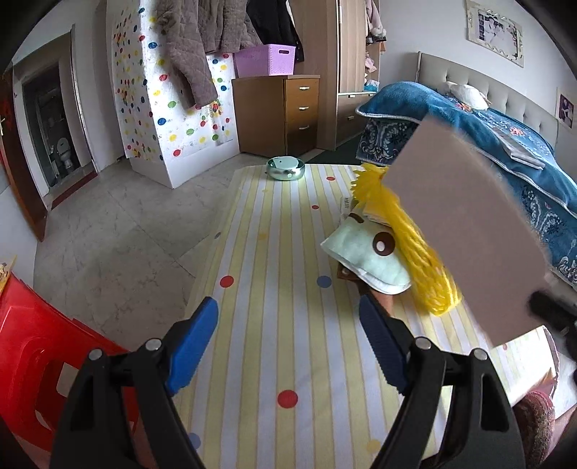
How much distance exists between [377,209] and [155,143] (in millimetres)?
1351

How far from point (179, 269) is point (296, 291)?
724 millimetres

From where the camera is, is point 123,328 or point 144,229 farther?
point 144,229

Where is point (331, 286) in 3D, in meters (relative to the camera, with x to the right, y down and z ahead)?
(0.043, 0.042, 0.212)

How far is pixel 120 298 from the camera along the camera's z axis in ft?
2.235

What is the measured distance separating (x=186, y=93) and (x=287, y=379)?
133.6 centimetres

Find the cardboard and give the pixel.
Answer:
(465, 223)

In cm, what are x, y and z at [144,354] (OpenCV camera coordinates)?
(-5.2, 4.0, 6.1)

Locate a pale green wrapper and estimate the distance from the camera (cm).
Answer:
(364, 256), 17.9 cm

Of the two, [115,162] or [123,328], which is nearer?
[123,328]

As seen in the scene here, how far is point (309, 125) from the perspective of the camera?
4.569 feet

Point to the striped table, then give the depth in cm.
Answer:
(288, 288), 21.2 cm

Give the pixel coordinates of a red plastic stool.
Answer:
(32,346)

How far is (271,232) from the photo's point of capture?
27.3 centimetres

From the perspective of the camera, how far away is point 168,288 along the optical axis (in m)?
0.725

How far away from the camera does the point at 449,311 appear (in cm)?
17.9

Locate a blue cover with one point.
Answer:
(505,151)

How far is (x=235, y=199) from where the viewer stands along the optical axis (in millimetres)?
337

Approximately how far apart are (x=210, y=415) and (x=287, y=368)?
74 mm

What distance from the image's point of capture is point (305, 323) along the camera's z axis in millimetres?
184

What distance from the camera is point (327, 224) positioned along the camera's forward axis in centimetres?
28.2

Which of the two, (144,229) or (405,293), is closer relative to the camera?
(405,293)

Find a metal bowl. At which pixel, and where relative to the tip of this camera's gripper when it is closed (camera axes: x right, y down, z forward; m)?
(285, 167), offset (-0.003, -0.163, 0.231)
